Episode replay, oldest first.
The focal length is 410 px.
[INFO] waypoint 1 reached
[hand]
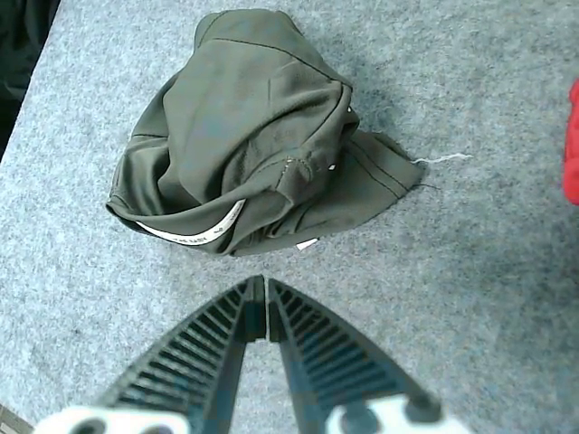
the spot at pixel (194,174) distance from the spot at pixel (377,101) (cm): 12
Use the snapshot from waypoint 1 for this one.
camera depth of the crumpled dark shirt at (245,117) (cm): 19
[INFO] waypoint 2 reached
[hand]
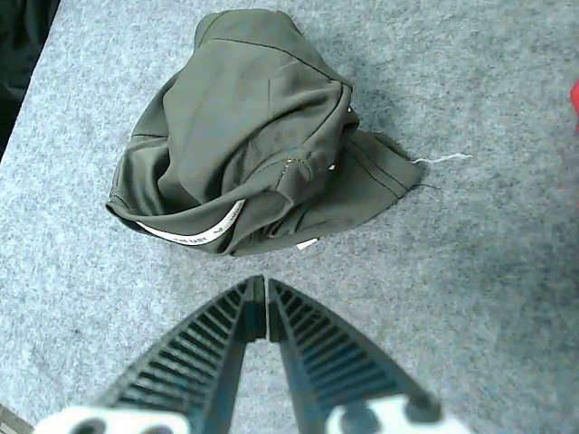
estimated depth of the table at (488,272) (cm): 21
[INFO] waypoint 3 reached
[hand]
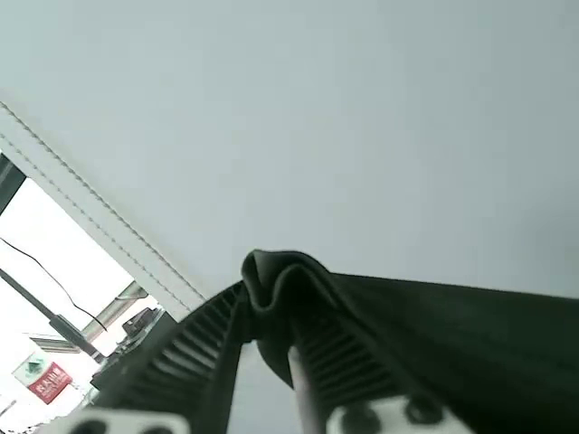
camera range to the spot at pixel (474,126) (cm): 45
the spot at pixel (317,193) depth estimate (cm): 50
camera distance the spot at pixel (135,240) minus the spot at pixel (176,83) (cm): 7
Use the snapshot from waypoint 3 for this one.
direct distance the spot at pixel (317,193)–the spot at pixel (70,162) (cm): 32
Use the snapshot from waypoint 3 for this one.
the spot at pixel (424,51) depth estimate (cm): 43
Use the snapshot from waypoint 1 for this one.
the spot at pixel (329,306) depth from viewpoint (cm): 24
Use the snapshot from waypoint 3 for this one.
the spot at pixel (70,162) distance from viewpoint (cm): 53
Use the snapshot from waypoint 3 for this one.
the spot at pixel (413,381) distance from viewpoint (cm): 9
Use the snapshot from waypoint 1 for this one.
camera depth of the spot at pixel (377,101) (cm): 25
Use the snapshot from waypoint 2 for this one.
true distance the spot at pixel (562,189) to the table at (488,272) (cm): 6
